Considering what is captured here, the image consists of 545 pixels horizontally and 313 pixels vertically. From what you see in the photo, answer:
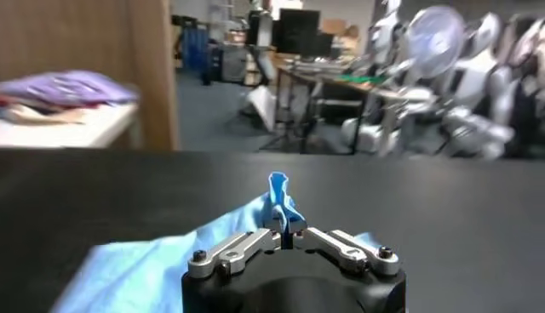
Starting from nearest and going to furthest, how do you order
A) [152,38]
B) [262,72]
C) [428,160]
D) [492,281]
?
[492,281] < [428,160] < [152,38] < [262,72]

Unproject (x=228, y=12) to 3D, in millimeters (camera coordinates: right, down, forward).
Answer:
(-1061, -3459, 6620)

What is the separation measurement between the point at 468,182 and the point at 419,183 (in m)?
0.117

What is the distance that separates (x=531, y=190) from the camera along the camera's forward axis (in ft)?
1.878

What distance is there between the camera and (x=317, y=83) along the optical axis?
2172mm

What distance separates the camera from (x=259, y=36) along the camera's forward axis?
2811 millimetres

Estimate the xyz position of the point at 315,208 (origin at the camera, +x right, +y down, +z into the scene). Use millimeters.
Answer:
(66, 80, 441)

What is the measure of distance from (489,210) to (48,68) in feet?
4.963

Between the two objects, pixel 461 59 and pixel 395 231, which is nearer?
pixel 395 231

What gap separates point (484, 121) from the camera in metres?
1.542

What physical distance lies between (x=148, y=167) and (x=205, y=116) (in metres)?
3.245

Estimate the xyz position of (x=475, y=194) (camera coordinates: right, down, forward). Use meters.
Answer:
(0.390, 0.070, 0.534)

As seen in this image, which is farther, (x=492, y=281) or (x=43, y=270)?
(x=492, y=281)

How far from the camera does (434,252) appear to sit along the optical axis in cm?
37.3

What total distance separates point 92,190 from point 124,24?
101.9 centimetres

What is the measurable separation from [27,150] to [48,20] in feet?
2.764

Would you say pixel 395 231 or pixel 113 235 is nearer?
pixel 113 235

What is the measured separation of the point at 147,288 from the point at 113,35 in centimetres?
124.6

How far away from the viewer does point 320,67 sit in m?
3.048

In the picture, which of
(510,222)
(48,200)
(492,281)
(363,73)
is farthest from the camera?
(363,73)

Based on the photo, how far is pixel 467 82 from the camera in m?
1.701

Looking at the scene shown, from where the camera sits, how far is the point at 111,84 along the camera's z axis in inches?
34.21

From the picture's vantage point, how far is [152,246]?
0.316 m
